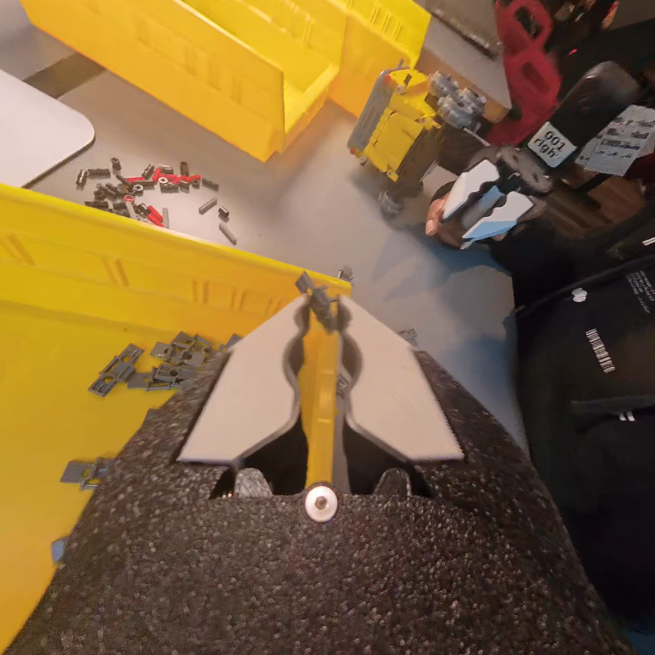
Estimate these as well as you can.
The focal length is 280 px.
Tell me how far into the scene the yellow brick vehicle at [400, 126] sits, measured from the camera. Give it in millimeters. 319 mm
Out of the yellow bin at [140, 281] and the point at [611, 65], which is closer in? the yellow bin at [140, 281]
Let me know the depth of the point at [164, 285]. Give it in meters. 0.179 m
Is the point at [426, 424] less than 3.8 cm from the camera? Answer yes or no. no
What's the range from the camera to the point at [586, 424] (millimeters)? 268 mm
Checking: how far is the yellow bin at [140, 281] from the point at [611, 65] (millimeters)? 400 mm
